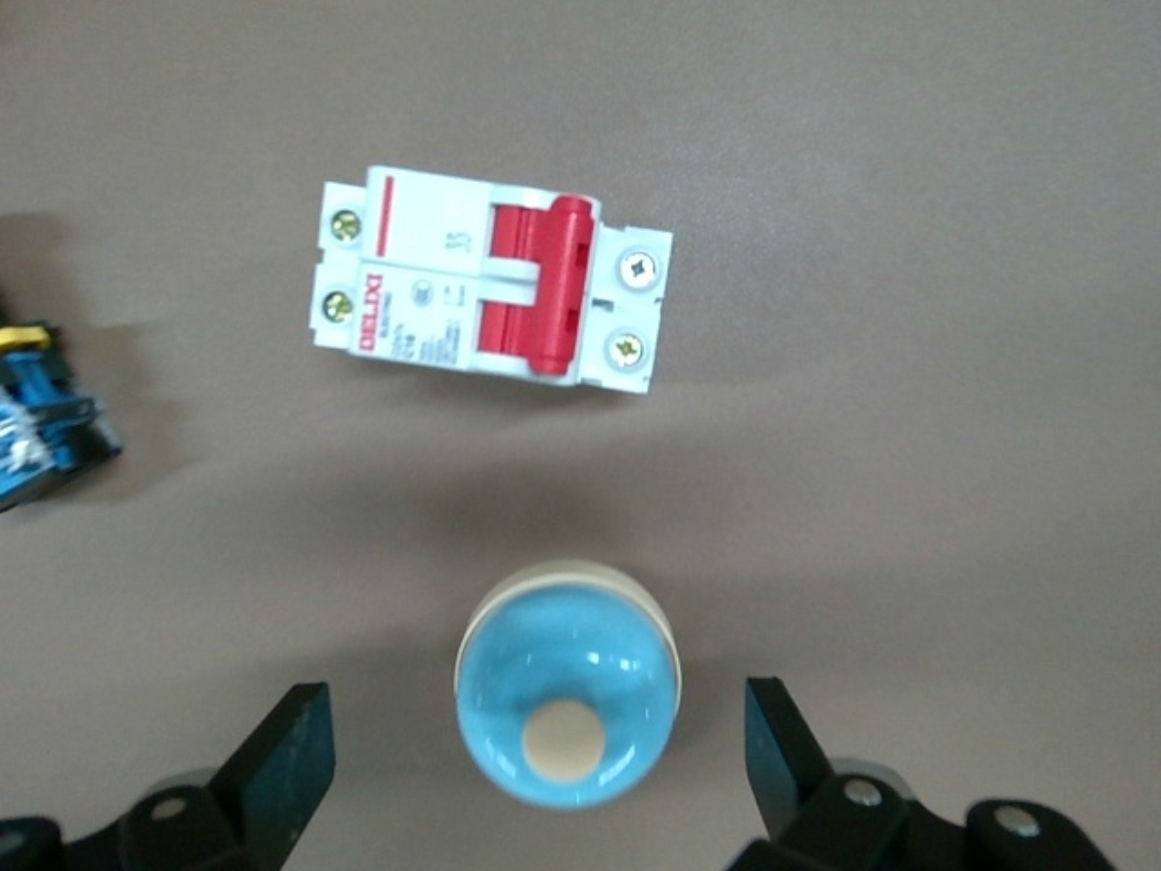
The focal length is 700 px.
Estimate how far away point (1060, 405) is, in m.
0.197
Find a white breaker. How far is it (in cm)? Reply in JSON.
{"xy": [445, 271], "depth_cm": 13.0}
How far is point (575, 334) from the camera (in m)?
0.128
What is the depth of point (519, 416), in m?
0.198
